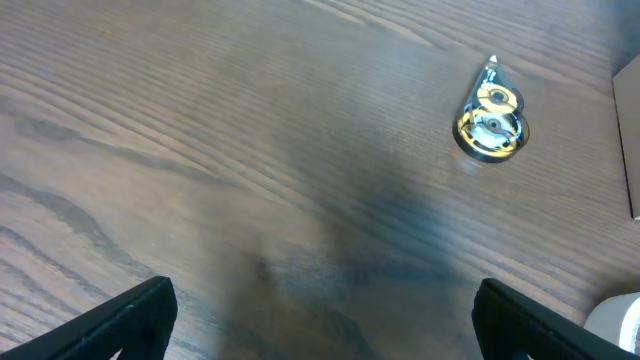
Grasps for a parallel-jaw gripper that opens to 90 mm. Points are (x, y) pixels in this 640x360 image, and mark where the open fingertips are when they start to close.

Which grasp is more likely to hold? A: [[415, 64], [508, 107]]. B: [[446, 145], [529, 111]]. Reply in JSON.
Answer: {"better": "B", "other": "finger_hits_object"}

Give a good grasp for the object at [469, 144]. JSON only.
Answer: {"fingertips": [[445, 147], [515, 90]]}

